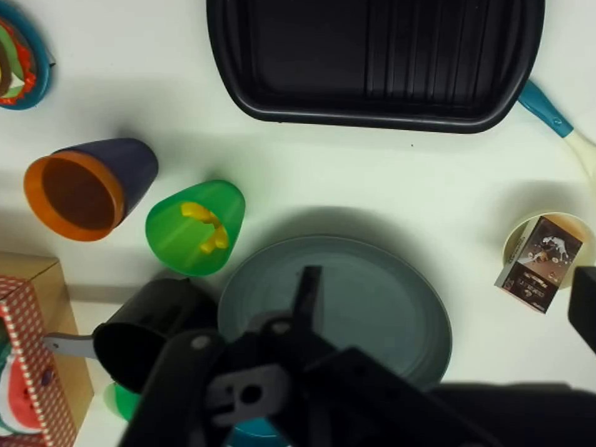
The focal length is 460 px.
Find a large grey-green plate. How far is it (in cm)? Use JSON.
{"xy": [379, 290], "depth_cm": 48.8}
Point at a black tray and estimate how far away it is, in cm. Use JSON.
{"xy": [386, 122], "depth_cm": 38.8}
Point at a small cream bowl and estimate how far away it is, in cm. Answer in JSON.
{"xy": [587, 253], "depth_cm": 41.7}
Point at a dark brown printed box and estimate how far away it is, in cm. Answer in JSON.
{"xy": [541, 263], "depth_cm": 40.5}
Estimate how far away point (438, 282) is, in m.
0.484
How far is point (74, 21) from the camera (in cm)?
40.5
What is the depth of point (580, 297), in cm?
15.2
